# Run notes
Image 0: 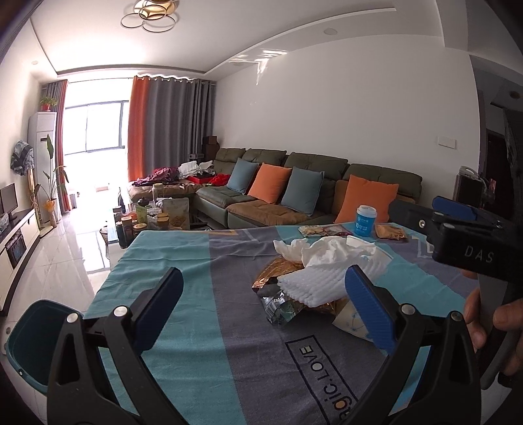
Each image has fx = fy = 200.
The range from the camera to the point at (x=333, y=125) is 1.91 m.
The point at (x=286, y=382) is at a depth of 0.15 m.
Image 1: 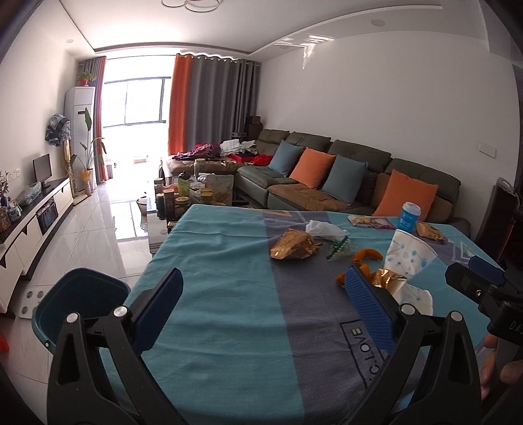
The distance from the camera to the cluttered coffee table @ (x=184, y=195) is 1.20 m.
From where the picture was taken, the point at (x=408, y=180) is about 1.20 m away.
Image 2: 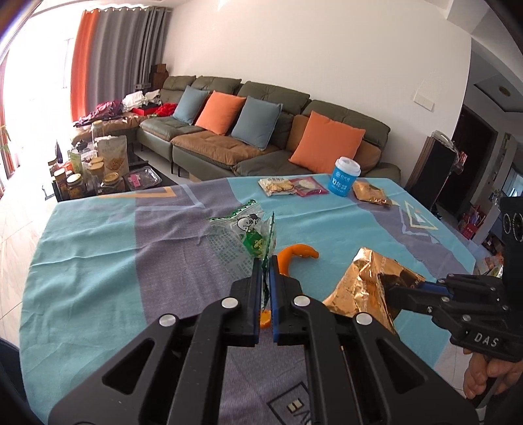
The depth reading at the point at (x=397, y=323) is 0.18 m.
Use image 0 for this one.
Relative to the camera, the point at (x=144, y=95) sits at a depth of 2.72 m.
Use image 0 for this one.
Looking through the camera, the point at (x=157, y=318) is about 0.07 m away.
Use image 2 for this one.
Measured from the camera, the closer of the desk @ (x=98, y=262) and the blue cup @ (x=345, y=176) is the desk.
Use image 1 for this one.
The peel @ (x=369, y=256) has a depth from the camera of 0.35 m.
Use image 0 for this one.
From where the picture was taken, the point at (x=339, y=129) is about 1.87 m away.
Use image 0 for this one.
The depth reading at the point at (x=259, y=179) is 2.18 m.
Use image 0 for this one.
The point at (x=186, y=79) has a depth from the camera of 3.15 m.
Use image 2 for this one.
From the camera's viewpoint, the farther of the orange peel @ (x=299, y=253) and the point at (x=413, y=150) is the point at (x=413, y=150).
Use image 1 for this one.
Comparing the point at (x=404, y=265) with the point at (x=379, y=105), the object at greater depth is the point at (x=379, y=105).
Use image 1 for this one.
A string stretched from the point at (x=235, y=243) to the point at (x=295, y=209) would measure 1.28 m.
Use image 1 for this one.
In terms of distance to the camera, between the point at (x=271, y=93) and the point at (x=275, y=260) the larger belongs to the point at (x=271, y=93).
